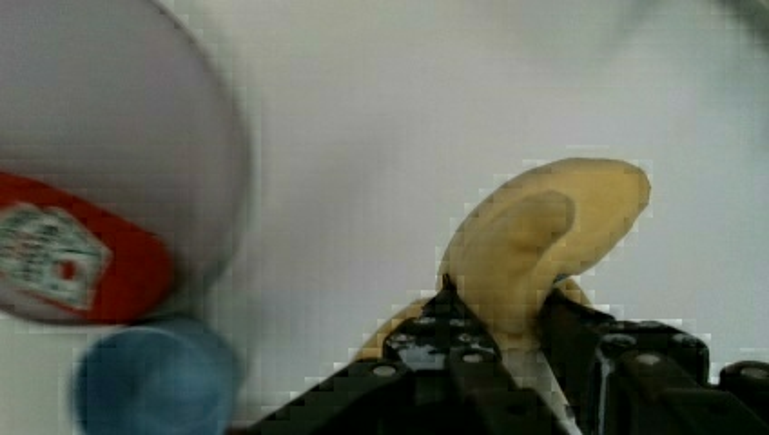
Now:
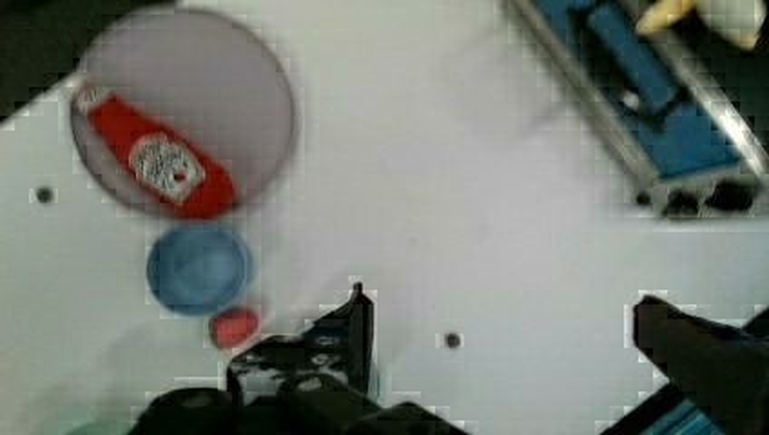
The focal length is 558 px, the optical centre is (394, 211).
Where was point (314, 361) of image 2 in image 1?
on the gripper
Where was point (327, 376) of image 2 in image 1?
on the gripper
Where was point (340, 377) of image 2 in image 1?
on the gripper
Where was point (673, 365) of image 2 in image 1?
on the gripper
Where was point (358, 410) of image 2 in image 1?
on the gripper
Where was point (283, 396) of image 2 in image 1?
on the gripper
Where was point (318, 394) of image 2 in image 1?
on the gripper
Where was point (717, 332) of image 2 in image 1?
on the gripper
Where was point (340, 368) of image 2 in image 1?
on the gripper
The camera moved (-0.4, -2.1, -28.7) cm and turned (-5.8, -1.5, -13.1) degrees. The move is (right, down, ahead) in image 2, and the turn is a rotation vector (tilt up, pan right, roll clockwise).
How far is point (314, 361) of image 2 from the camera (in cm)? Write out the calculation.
In image 1: it moves with the camera, so can't triangulate
Depth ≈ 11.6 cm
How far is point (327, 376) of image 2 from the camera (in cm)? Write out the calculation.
In image 1: it moves with the camera, so can't triangulate
Depth ≈ 10.6 cm
